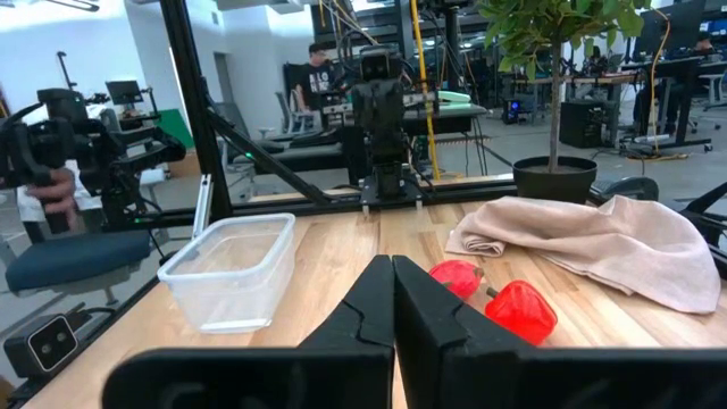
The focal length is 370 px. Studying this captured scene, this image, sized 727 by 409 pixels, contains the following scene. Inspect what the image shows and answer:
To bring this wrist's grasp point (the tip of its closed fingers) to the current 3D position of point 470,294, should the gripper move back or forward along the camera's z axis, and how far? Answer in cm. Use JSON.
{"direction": "forward", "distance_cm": 30.1}

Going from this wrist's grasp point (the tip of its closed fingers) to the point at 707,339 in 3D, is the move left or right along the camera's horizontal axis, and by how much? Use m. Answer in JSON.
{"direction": "right", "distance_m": 0.304}

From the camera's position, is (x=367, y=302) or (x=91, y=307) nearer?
(x=367, y=302)

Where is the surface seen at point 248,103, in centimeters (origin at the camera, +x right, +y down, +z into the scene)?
(-126.7, -116.5, 413.8)

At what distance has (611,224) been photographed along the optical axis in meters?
0.464

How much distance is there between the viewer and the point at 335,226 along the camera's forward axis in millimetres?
696

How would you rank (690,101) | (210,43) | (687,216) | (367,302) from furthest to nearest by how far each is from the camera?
(210,43)
(690,101)
(687,216)
(367,302)

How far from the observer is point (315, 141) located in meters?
1.242

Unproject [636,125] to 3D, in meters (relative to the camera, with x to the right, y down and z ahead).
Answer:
(2.655, -0.791, 3.515)

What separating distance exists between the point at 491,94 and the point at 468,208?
4.512 meters

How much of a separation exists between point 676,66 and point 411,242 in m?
3.907

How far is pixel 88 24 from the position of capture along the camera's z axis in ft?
12.527

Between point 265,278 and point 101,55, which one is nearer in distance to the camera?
point 265,278

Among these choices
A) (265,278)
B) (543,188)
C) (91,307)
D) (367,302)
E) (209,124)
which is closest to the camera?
(367,302)

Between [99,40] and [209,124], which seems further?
[99,40]

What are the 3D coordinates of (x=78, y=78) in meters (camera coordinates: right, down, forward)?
(-2.986, -1.364, 3.867)

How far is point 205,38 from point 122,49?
105.7cm

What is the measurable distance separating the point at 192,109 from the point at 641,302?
74.3 centimetres

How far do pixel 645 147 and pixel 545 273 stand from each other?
3828 millimetres

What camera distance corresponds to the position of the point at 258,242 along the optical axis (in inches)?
21.15

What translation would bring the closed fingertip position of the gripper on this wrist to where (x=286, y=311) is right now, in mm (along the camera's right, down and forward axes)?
(-100, 107, 335)

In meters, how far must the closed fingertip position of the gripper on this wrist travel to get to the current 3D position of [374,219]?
0.596

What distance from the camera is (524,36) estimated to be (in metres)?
0.506

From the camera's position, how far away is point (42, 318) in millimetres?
385

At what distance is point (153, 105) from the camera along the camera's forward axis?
414.7cm

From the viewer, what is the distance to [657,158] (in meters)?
3.257

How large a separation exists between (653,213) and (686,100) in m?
3.779
